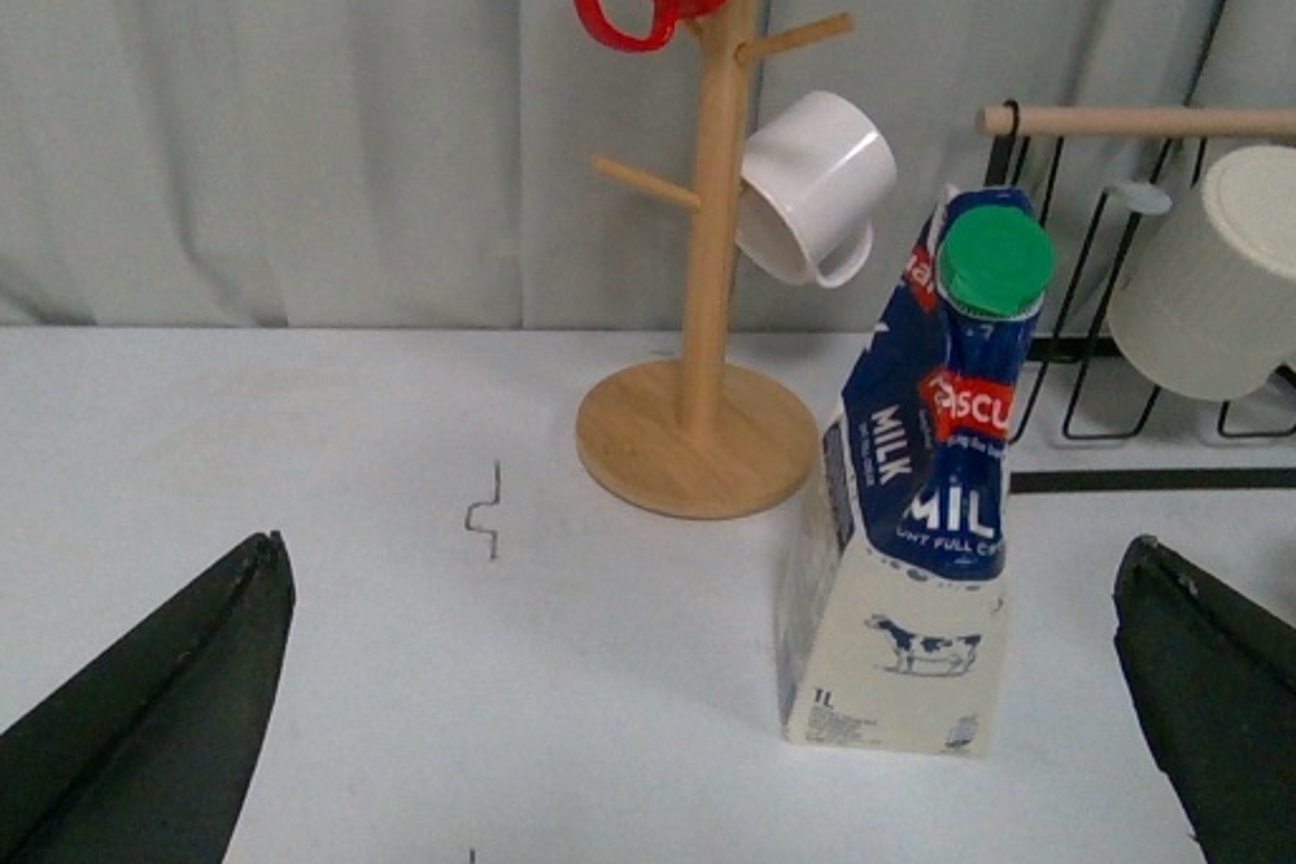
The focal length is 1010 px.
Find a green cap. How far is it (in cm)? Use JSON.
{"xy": [994, 258], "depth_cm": 27.9}
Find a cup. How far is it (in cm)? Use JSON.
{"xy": [822, 165], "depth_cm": 45.7}
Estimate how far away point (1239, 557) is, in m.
0.47
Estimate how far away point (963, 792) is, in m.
0.36
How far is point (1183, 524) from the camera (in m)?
0.49
